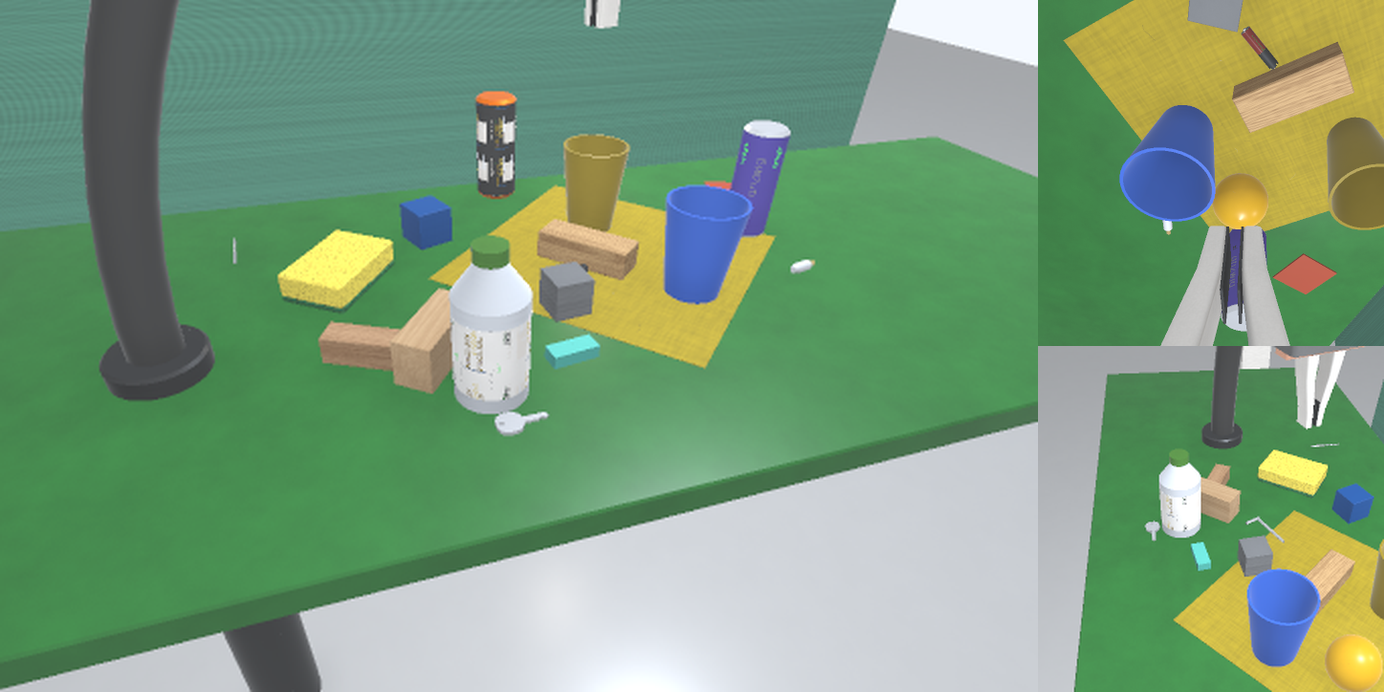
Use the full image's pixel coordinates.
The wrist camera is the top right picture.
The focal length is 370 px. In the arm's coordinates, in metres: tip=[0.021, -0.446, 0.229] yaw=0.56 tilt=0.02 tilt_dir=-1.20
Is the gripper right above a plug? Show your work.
Plug: at (1167, 226)
Going straight down, the gripper lands at: (1252, 40)
Gap right in the image ≈ -0.116 m
Gap up in the image ≈ -0.244 m
Image right, in the arm's axes = (cos(yaw), sin(yaw)) = (cos(0.56), sin(0.56)) = (0.847, 0.531)
Image up, in the arm's axes = (-sin(yaw), cos(yaw)) = (-0.531, 0.847)
Move = gap right × image right + gap up × image up = -0.116 × (0.847, 0.531) + (-0.244) × (-0.531, 0.847) = (0.031, -0.268) m
Goal = tip + move = (0.021, -0.446) + (0.031, -0.268) = (0.052, -0.714) m
Distance to move = √(0.031² + (-0.268)²) = 0.270 m
Lined up (within 0.02 m)? 0.270 ≥ 0.02, so no
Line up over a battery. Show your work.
Battery: at (1259, 48)
Going straight down, the gripper lands at: (1252, 40)
Gap right in the image ≈ 0.007 m
Gap up in the image ≈ -0.006 m
Image right, in the arm's axes = (cos(yaw), sin(yaw)) = (cos(0.56), sin(0.56)) = (0.847, 0.531)
Image up, in the arm's axes = (-sin(yaw), cos(yaw)) = (-0.531, 0.847)
Move = gap right × image right + gap up × image up = 0.007 × (0.847, 0.531) + (-0.006) × (-0.531, 0.847) = (0.009, -0.001) m
Goal = tip + move = (0.021, -0.446) + (0.009, -0.001) = (0.030, -0.447) m
Distance to move = √(0.009² + (-0.001)²) = 0.009 m
Lined up before moving (within 0.02 m)? 0.009 < 0.02, so yes
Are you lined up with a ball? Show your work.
Ball: at (1240, 201)
Going straight down, the gripper lands at: (1252, 40)
Gap right in the image ≈ -0.013 m
Gap up in the image ≈ -0.155 m
Image right, in the arm's axes = (cos(yaw), sin(yaw)) = (cos(0.56), sin(0.56)) = (0.847, 0.531)
Image up, in the arm's axes = (-sin(yaw), cos(yaw)) = (-0.531, 0.847)
Move = gap right × image right + gap up × image up = -0.013 × (0.847, 0.531) + (-0.155) × (-0.531, 0.847) = (0.071, -0.138) m
Goal = tip + move = (0.021, -0.446) + (0.071, -0.138) = (0.092, -0.584) m
Distance to move = √(0.071² + (-0.138)²) = 0.155 m
Lined up (within 0.02 m)? 0.155 ≥ 0.02, so no
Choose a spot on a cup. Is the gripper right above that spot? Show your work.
Cup: at (1172, 173)
Going straight down, the gripper lands at: (1252, 40)
Gap right in the image ≈ -0.087 m
Gap up in the image ≈ -0.130 m
Image right, in the arm's axes = (cos(yaw), sin(yaw)) = (cos(0.56), sin(0.56)) = (0.847, 0.531)
Image up, in the arm's axes = (-sin(yaw), cos(yaw)) = (-0.531, 0.847)
Move = gap right × image right + gap up × image up = -0.087 × (0.847, 0.531) + (-0.130) × (-0.531, 0.847) = (-0.005, -0.156) m
Goal = tip + move = (0.021, -0.446) + (-0.005, -0.156) = (0.016, -0.602) m
Distance to move = √((-0.005)² + (-0.156)²) = 0.156 m
Lined up (within 0.02 m)? 0.156 ≥ 0.02, so no
